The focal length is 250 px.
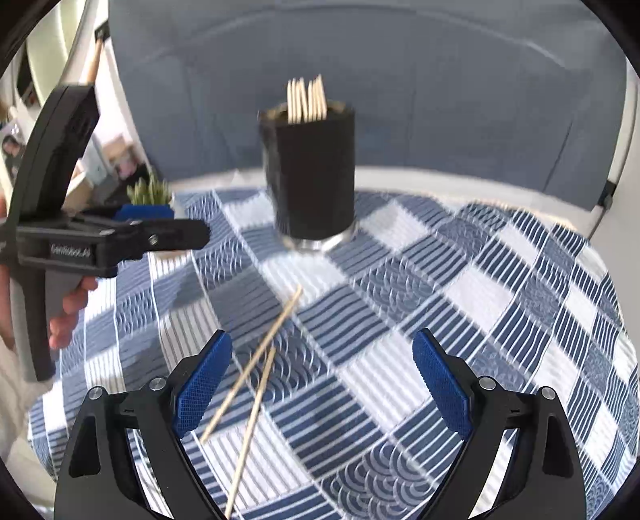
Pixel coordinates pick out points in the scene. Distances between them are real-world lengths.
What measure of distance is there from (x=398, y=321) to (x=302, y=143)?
7.74 inches

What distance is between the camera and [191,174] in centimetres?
48.5

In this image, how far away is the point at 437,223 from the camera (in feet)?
1.096

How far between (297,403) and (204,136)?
1.592 feet

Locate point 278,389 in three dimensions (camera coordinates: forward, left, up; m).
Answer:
(0.196, 0.037, -0.115)

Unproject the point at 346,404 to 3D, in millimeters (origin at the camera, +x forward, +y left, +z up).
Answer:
(185, -23, -123)

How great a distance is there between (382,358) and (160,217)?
0.813 ft

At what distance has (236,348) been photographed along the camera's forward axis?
0.226m

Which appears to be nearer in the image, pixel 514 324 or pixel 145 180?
pixel 514 324

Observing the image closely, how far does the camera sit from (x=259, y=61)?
0.301 meters

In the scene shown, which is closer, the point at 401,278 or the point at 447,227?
the point at 401,278

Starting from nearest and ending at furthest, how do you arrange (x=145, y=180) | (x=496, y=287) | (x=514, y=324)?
1. (x=514, y=324)
2. (x=496, y=287)
3. (x=145, y=180)

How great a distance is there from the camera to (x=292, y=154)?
0.220 meters

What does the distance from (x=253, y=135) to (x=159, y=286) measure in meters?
0.311

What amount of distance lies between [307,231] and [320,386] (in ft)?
0.567

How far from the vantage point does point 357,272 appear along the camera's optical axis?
0.283 meters

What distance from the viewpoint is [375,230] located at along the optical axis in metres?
0.331

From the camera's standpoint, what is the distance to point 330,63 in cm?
29.9

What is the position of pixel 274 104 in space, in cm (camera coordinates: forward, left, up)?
(36.2, 7.8, 27.0)

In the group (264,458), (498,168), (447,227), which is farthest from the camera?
(498,168)

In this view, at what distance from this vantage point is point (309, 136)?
0.206 m

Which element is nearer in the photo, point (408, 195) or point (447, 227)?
point (447, 227)

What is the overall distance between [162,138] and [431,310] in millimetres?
591
